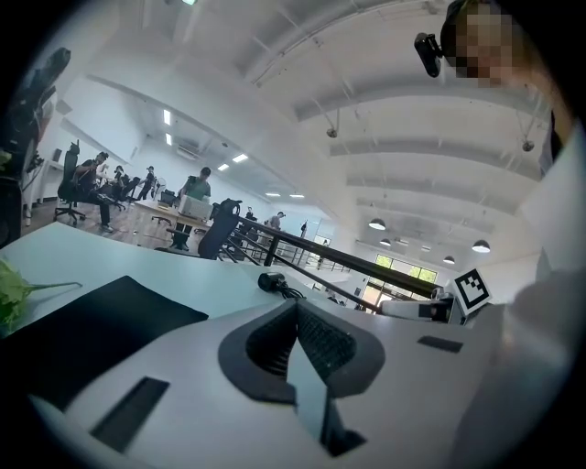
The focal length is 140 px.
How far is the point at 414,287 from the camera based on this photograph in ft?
1.743

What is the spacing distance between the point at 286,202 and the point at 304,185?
2373 millimetres

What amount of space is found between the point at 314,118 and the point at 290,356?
365.2 centimetres

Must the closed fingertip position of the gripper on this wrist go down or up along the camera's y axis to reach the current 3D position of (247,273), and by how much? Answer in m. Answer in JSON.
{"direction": "down", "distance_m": 0.144}

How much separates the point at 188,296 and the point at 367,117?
358.9cm

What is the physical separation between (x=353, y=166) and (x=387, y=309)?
460.6 centimetres

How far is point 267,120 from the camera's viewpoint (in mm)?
2231

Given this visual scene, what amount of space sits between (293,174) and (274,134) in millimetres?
975

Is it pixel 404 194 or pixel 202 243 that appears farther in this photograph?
pixel 404 194

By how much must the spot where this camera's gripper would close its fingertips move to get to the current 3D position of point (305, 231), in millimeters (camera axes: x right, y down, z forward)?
(406, -141, 4594)

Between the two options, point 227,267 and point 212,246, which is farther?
point 212,246

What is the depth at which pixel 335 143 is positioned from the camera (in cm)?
322.8

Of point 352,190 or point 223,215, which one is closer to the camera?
point 223,215

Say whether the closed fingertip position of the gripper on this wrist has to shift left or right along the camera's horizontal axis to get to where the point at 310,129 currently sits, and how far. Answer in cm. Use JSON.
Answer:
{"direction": "right", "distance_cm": 41.7}

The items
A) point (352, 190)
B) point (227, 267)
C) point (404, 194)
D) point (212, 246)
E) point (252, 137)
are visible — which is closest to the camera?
point (227, 267)

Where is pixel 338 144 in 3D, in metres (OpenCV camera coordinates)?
(1.206, -2.405, 3.226)

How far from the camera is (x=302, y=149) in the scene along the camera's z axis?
3.023m

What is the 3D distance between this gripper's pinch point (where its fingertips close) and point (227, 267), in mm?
607

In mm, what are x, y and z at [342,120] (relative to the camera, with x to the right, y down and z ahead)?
(1064, -2440, 2379)

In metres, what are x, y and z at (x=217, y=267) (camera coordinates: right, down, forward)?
(-0.340, 0.153, 0.565)

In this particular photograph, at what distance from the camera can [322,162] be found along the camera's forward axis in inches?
142.96

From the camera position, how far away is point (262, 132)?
2250 mm

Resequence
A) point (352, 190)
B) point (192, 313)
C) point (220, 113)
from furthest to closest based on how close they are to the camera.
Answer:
point (352, 190)
point (220, 113)
point (192, 313)

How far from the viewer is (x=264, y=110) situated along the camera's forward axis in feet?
6.908

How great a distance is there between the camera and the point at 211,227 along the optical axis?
1.318 m

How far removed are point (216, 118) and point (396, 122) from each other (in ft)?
10.808

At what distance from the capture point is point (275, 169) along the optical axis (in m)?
2.687
